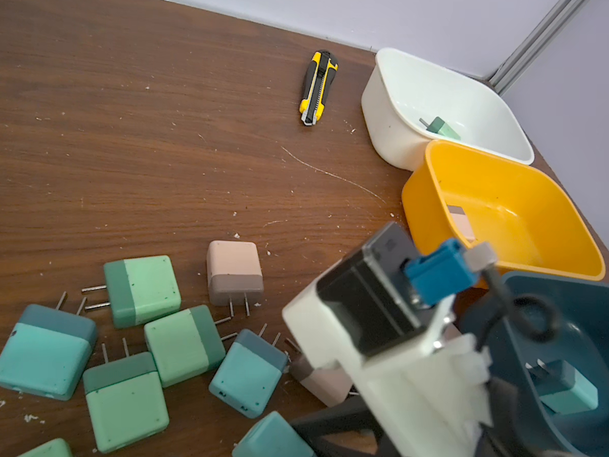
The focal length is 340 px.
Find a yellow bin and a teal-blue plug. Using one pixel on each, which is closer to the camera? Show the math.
Yellow bin: at (521, 214), depth ≈ 50.1 cm
Teal-blue plug: at (252, 367), depth ≈ 24.1 cm
Comparison: 24.1 < 50.1
Closer: teal-blue plug
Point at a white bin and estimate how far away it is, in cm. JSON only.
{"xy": [412, 90], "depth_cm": 53.4}
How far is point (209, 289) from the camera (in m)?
0.275
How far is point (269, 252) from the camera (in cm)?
32.7
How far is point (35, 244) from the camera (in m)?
0.254
